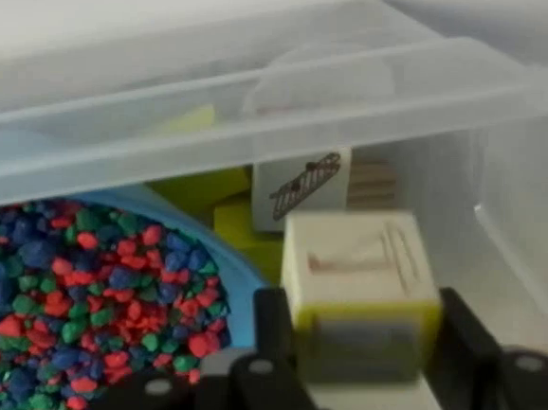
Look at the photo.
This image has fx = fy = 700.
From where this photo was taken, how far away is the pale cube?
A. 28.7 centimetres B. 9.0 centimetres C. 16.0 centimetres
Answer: C.
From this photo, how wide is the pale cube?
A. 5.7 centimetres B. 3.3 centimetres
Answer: B.
